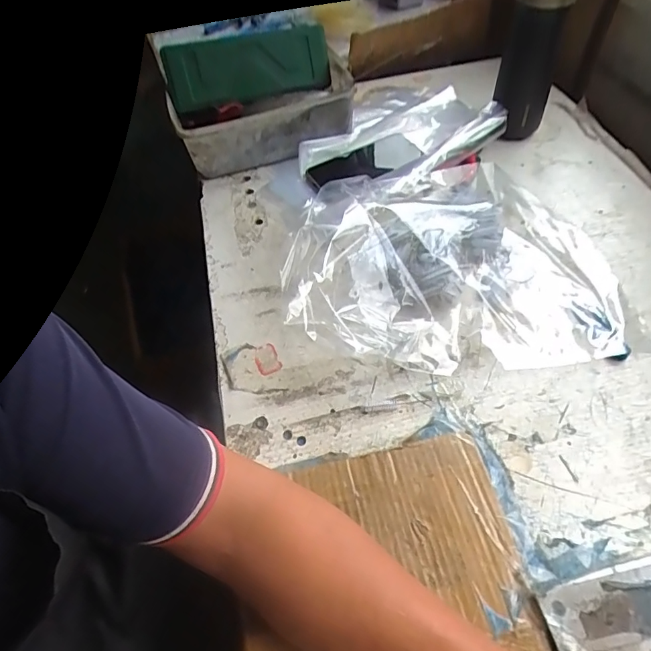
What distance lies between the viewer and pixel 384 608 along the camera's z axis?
0.296 metres

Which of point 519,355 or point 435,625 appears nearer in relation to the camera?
point 435,625

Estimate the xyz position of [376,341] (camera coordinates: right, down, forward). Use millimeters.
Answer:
(48, 16, 445)

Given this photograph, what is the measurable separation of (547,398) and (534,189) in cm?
30.0

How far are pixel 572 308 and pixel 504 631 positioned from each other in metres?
0.322

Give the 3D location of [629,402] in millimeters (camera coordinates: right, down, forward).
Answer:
(287, 72, 440)

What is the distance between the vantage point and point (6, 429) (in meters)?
0.239

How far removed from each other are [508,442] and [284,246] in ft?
1.139

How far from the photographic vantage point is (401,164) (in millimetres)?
665

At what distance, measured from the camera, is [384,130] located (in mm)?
724

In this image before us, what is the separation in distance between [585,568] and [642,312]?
286 mm

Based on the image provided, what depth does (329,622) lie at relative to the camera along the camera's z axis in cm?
30.0

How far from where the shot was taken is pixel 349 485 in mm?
407

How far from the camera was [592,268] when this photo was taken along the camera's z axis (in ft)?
1.809

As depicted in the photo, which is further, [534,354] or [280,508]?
[534,354]

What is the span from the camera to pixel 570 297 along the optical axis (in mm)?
512

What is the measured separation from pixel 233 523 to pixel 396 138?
58.3 cm

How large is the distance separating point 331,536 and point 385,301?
241 millimetres

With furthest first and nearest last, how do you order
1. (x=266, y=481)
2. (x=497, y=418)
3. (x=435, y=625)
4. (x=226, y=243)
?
(x=226, y=243)
(x=497, y=418)
(x=266, y=481)
(x=435, y=625)

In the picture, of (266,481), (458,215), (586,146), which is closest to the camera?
(266,481)

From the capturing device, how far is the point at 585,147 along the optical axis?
2.219ft

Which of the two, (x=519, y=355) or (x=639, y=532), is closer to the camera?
(x=639, y=532)

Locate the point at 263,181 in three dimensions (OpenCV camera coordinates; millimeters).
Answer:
(-91, -212, 686)
